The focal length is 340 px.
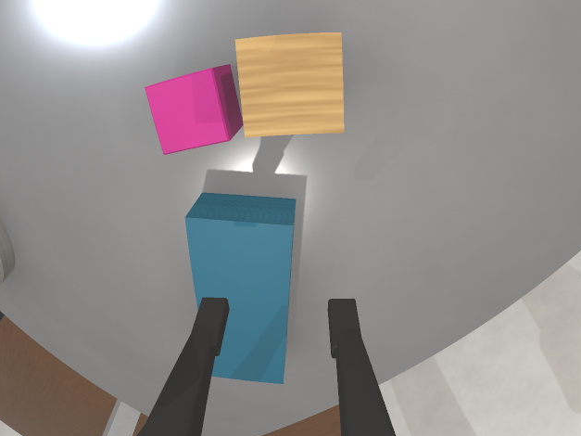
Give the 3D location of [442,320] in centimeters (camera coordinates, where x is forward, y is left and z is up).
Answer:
(21.7, -10.8, -7.3)

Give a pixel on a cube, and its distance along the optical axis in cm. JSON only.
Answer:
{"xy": [291, 83], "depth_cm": 11.6}

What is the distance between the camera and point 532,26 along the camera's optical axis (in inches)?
4.83

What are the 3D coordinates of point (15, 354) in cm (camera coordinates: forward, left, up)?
(143.6, 165.2, -79.2)

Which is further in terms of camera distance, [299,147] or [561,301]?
[561,301]

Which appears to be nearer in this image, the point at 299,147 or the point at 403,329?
the point at 299,147

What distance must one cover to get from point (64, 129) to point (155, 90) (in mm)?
88

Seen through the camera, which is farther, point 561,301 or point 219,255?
point 561,301

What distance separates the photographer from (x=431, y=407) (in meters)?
0.477

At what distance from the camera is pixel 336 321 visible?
0.116 m

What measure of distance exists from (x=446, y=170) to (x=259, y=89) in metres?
0.107

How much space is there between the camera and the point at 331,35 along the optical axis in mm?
107

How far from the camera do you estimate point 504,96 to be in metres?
0.143

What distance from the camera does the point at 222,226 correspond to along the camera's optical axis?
157mm

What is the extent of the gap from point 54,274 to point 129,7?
202 mm

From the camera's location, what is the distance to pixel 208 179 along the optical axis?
17.7cm

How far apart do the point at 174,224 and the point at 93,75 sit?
0.099 meters

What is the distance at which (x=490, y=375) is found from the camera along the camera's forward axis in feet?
1.424

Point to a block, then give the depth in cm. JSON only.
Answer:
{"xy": [246, 275], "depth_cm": 16.9}
